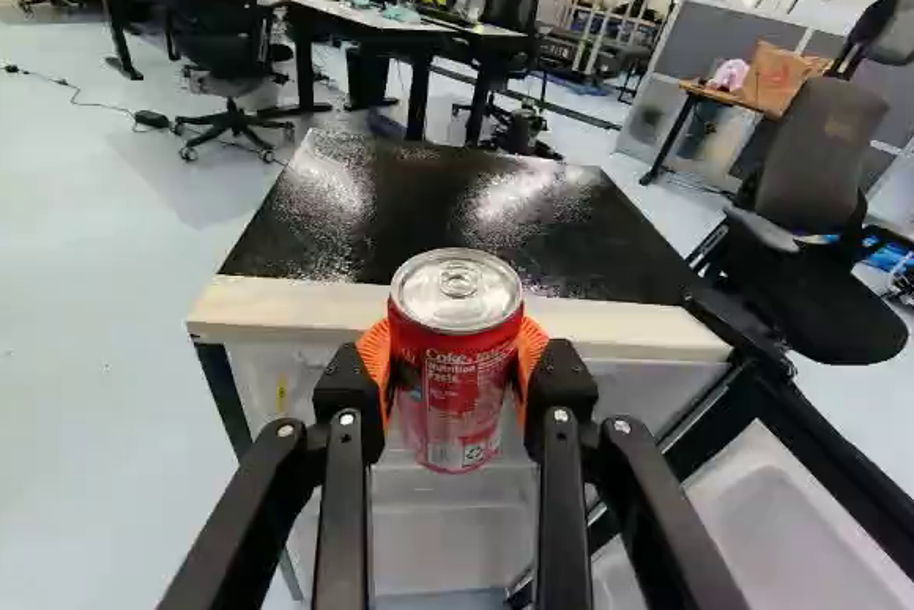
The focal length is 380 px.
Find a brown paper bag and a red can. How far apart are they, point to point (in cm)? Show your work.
Brown paper bag: pixel (777, 73), depth ≈ 215.0 cm
Red can: pixel (456, 306), depth ≈ 16.1 cm
Gap in the image plane ≈ 218.8 cm
Depth gap = 215.0 − 16.1 = 198.9 cm
Distance = √(gap in the image plane² + depth gap²) = √(218.8² + 198.9²) = 295.7 cm
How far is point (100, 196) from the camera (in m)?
1.62
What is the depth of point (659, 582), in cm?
9.0
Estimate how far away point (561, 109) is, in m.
4.26
